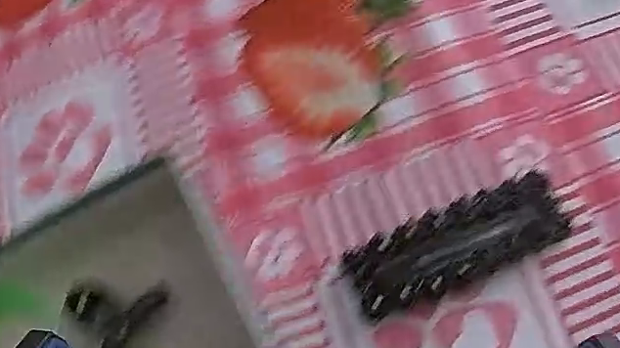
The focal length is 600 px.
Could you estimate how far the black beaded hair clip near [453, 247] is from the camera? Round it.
In camera coordinates, the black beaded hair clip near [453, 247] has a depth of 20 cm.

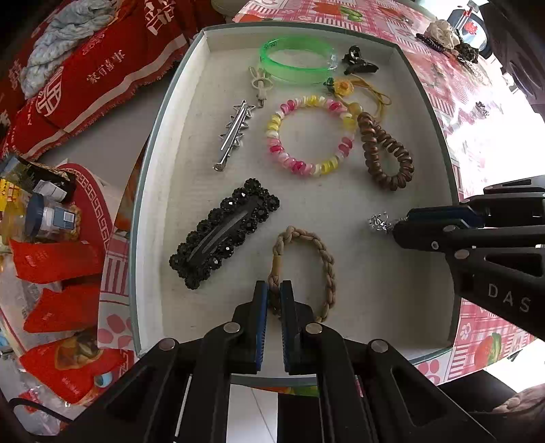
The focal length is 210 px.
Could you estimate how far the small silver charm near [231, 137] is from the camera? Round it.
In camera coordinates, the small silver charm near [231, 137] has a depth of 13 cm.

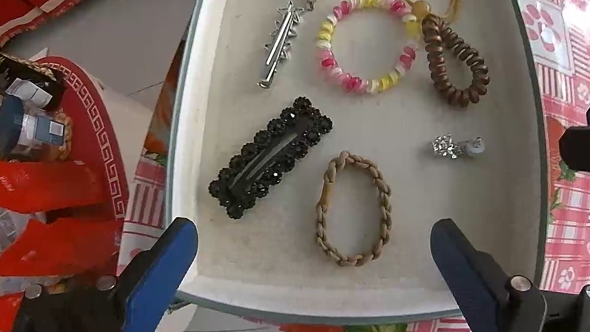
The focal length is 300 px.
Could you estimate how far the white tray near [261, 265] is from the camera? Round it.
In camera coordinates, the white tray near [261, 265] has a depth of 16 cm.

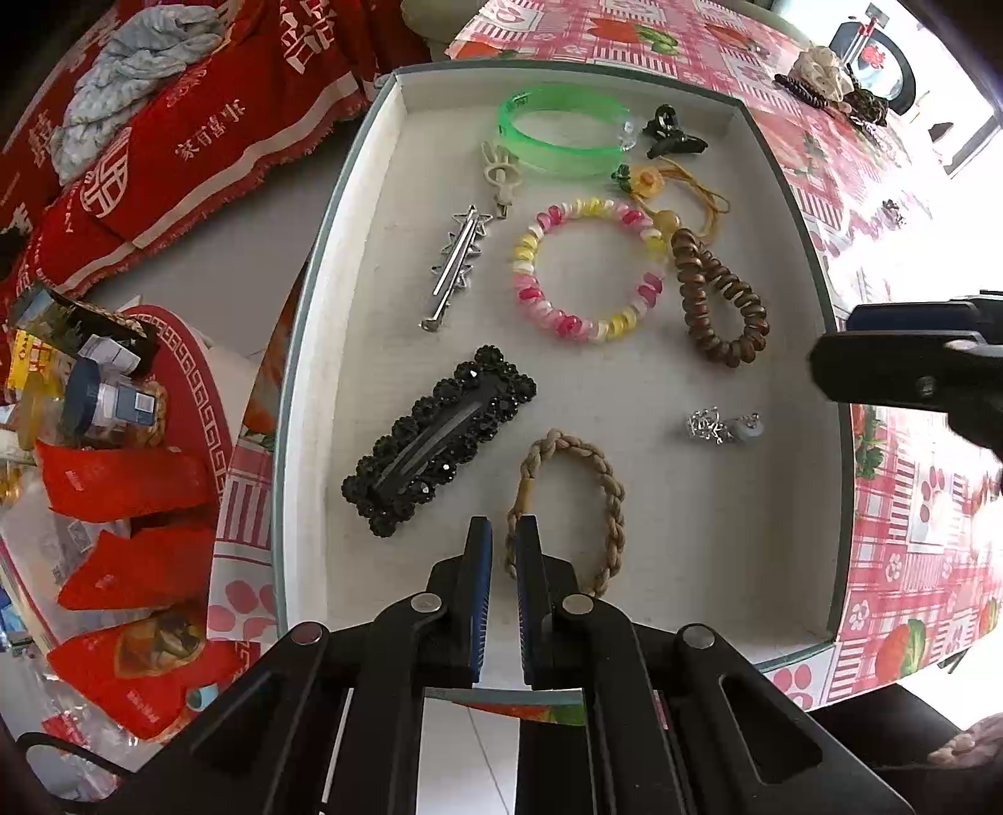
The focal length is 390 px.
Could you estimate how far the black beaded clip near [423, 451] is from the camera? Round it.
In camera coordinates, the black beaded clip near [423, 451] has a depth of 14 cm.

